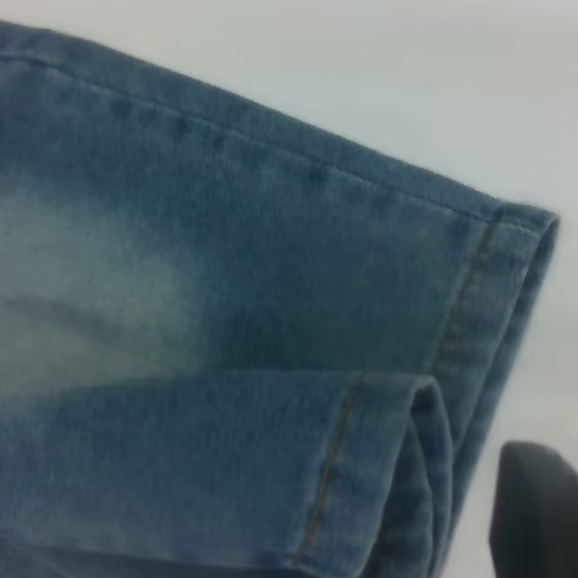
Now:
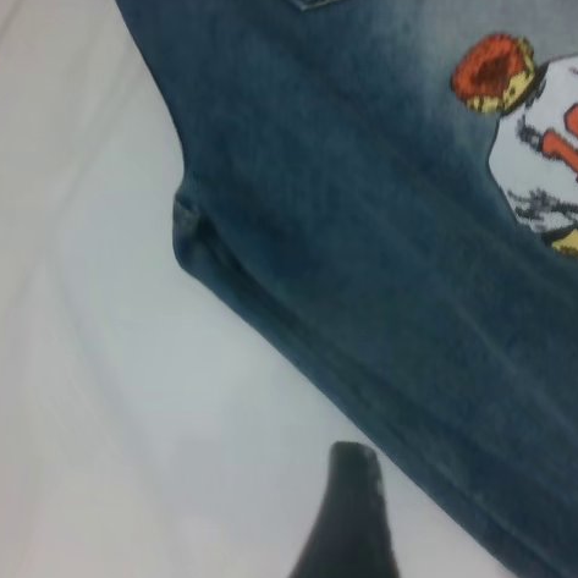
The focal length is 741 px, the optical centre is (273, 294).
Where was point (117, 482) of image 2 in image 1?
out of view
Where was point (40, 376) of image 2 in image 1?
out of view
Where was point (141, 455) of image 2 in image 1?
out of view
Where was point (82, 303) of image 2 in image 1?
out of view
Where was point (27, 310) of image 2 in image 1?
out of view
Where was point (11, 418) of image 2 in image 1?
out of view
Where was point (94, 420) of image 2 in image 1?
out of view
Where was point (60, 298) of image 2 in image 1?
out of view
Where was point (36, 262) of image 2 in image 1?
out of view
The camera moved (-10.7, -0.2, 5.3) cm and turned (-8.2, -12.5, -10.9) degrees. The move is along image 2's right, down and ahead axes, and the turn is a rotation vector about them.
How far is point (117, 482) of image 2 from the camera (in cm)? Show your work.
Same point in image 1: out of view, so can't triangulate
Estimated depth ≈ 28.9 cm
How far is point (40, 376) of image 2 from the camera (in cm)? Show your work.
Same point in image 1: out of view, so can't triangulate
Estimated depth ≈ 32.2 cm
